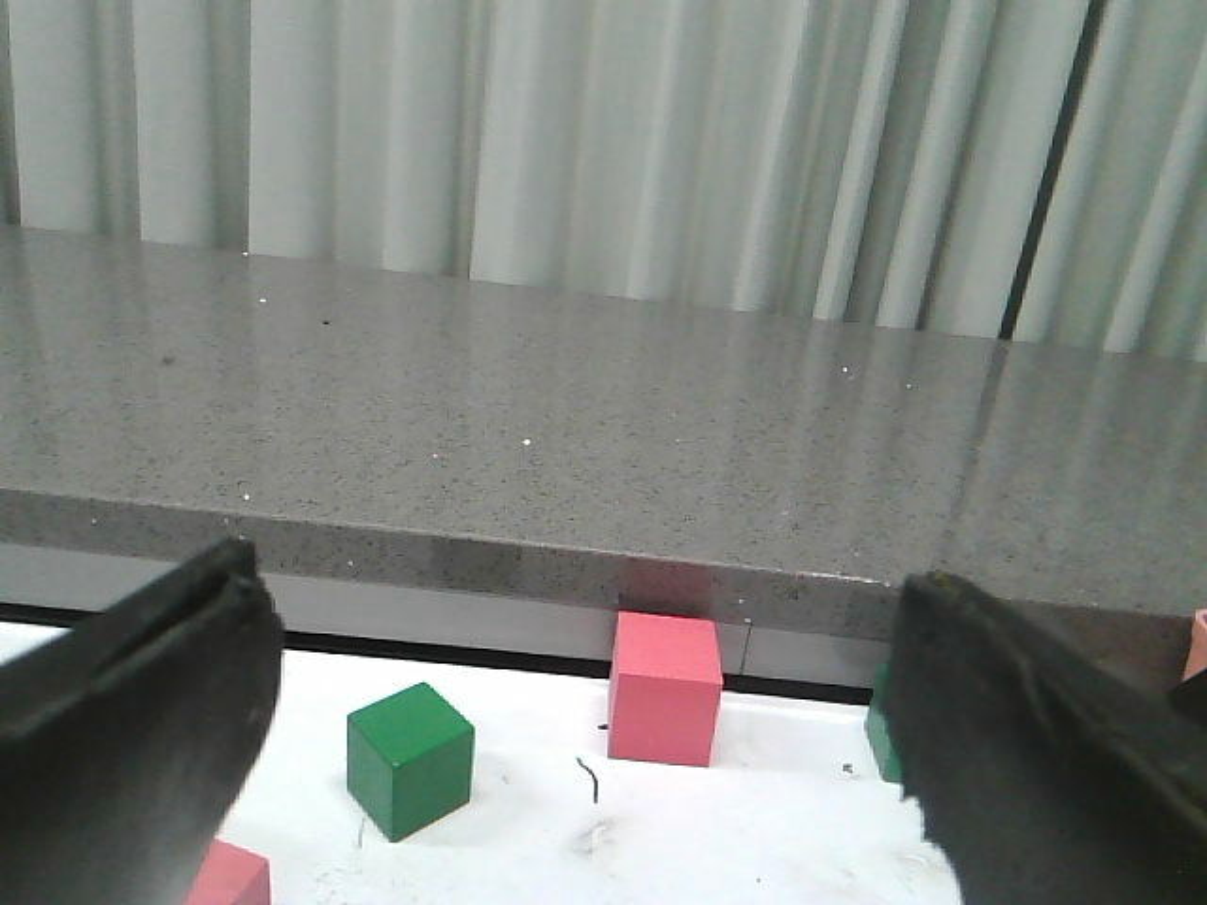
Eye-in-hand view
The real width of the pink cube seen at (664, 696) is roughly 6.0 cm.
